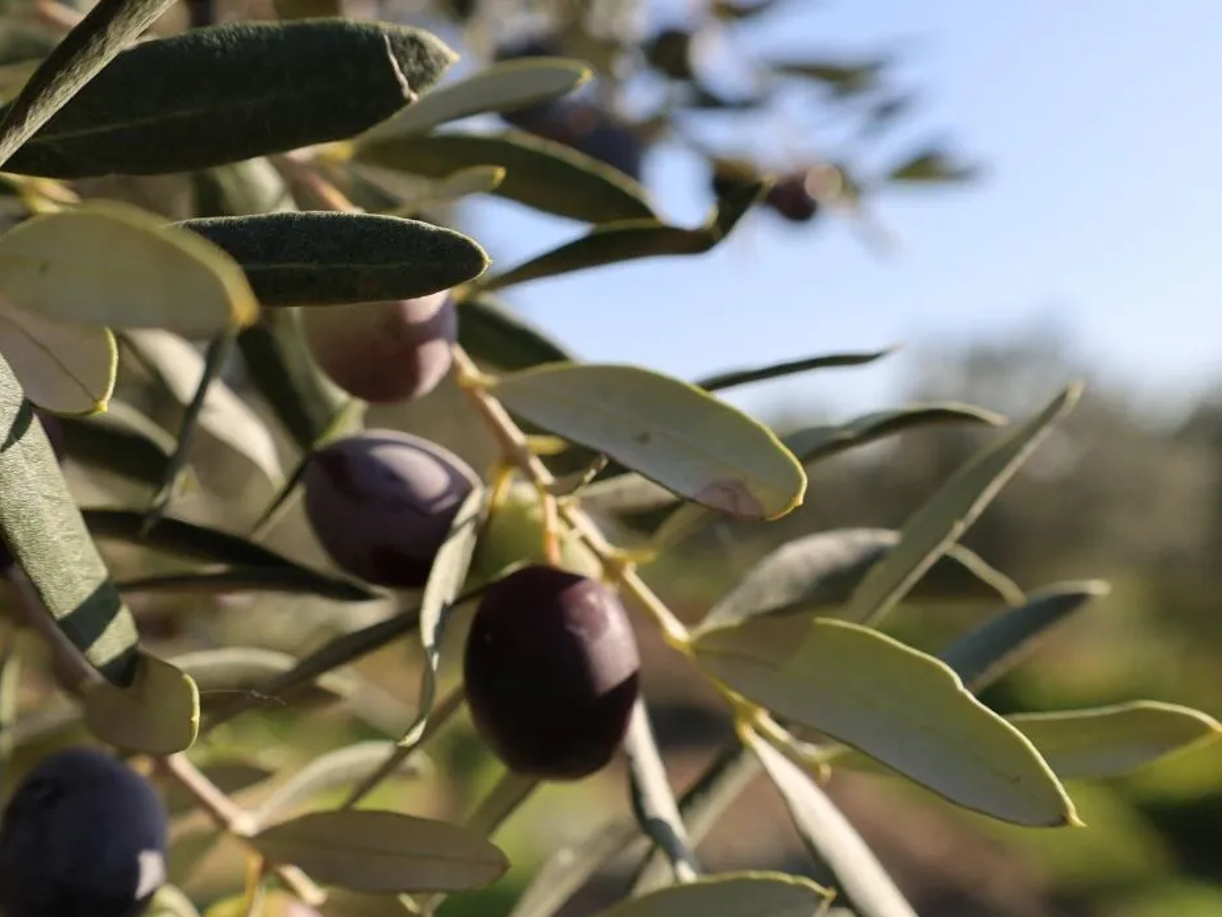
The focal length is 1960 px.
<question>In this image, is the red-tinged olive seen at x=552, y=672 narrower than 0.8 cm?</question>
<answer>No.</answer>
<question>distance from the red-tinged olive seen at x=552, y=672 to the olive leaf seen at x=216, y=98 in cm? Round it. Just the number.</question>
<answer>7</answer>
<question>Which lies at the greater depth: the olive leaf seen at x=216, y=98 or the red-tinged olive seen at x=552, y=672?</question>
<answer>red-tinged olive</answer>
